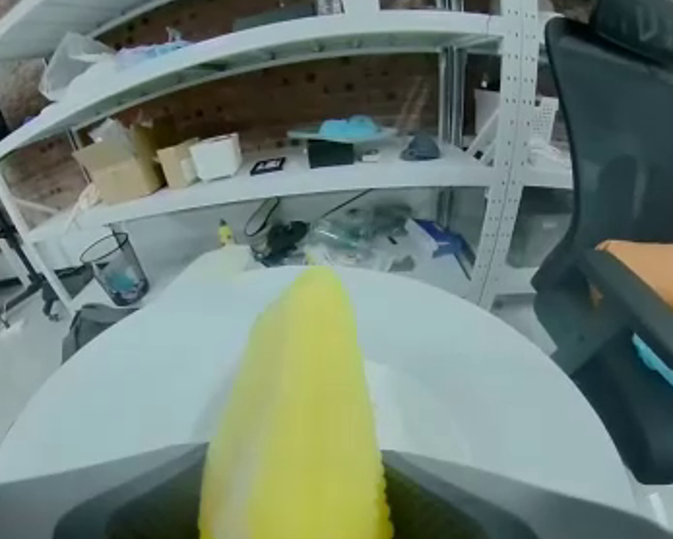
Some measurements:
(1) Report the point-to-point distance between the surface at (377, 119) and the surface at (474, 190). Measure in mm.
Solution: 551 mm
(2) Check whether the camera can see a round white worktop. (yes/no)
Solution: yes
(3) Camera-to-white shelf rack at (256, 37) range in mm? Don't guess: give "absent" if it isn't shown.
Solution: 631 mm
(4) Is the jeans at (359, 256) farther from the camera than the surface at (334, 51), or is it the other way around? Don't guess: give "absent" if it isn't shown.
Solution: absent
